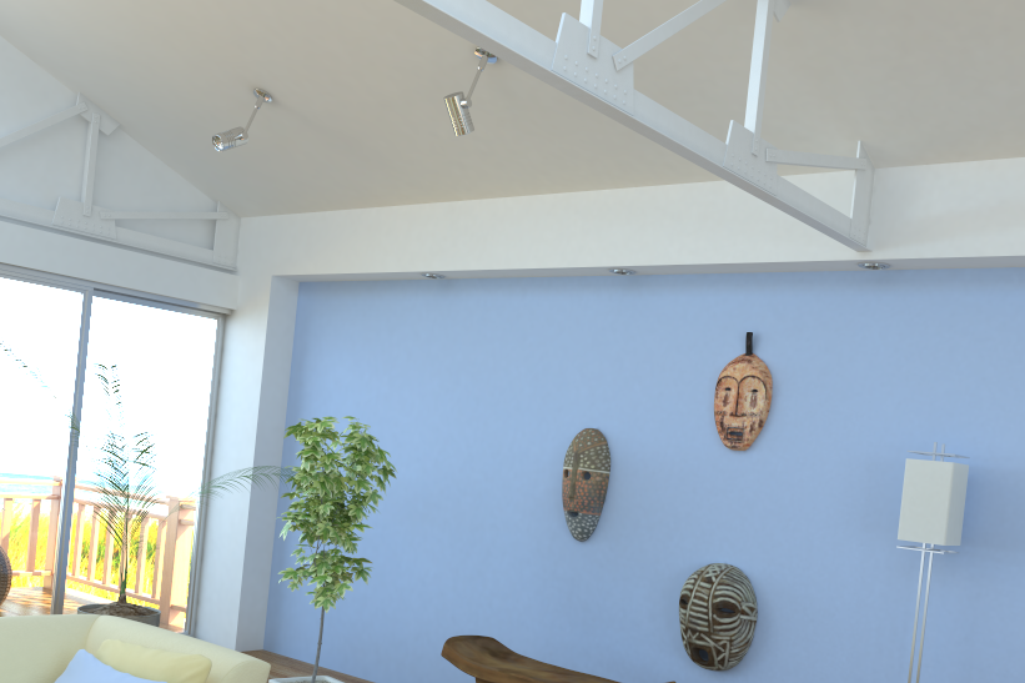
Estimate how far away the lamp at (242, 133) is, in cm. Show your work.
Edges: (269, 93), (217, 151)
True span ≈ 36.3 cm
Span in pixels = √((269 - 217)² + (151 - 93)²) = 78 px
Focal length ≈ 1110 px
Distance from the camera = focal length · true span / span in pixels = 1110 · 36.3 / 78 = 516.6 cm
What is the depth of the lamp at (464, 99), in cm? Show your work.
Edges: (485, 50), (456, 135)
True span ≈ 35.3 cm
Span in pixels = √((485 - 456)² + (135 - 50)²) = 90 px
Distance from the camera = focal length · true span / span in pixels = 1110 · 35.3 / 90 = 435.4 cm
